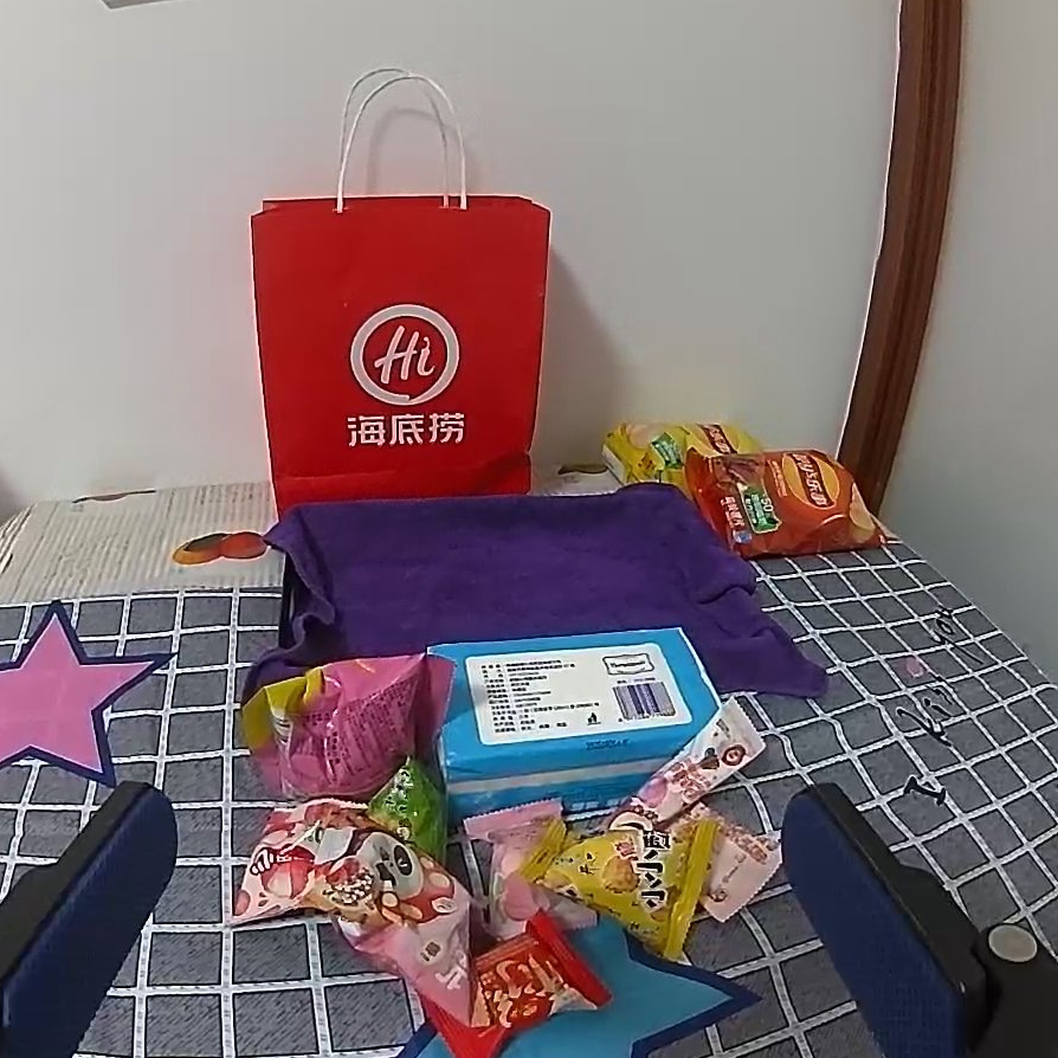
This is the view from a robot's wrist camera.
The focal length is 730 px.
### Is the blue box at 562,717 less than 0.07 meters in width? Write 1 for yes and 0 for no.
0

### Which direction, right or left, gets the purple towel at 385,578 over to the blue box at 562,717?
right

### Hey, can you tell me whether the purple towel at 385,578 is closer to the camera or farther from it than the blue box at 562,717?
farther

### To put the blue box at 562,717 where the red bag at 398,311 is, should it go right or left in the photo?
left

### To get to the red bag at 398,311, what vertical direction in the photo does the purple towel at 385,578 need to move in?
up

